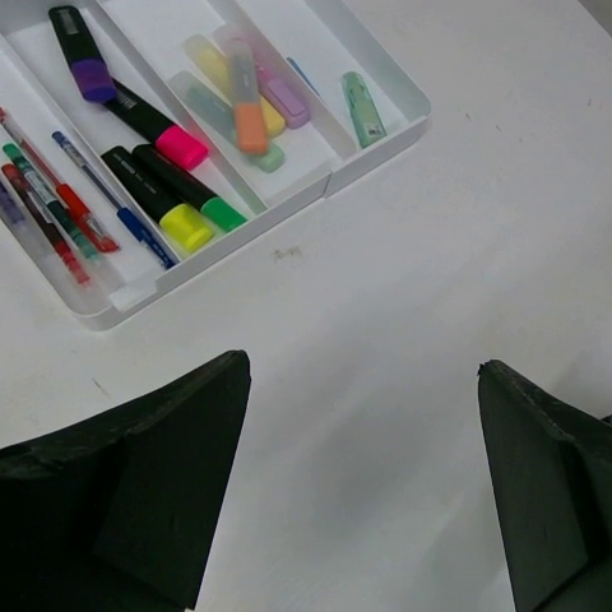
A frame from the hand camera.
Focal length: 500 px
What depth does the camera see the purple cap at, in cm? 39.5 cm or so.
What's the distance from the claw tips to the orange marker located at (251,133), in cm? Close to 32.5 cm.
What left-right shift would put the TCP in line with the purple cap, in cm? Roughly 22.8 cm to the left.
